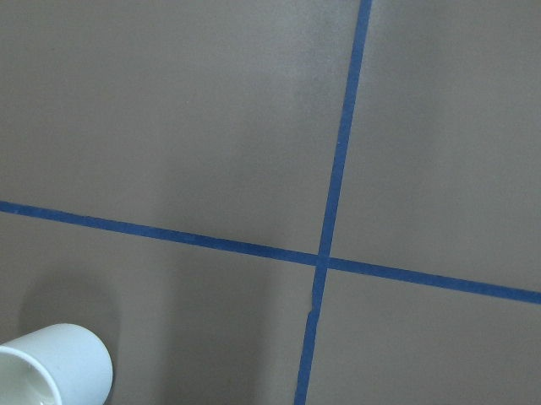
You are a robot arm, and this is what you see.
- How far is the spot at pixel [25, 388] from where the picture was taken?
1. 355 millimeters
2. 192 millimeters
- 1
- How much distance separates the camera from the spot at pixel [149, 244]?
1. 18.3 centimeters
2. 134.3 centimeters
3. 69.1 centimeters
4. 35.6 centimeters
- 4
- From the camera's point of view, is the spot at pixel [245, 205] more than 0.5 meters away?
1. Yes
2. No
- 2
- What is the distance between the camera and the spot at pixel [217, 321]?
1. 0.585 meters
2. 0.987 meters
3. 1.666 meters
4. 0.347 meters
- 4
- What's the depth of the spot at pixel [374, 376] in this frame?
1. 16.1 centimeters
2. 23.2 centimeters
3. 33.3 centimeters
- 3
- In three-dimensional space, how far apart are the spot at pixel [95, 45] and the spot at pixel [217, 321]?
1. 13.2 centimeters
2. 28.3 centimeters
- 2
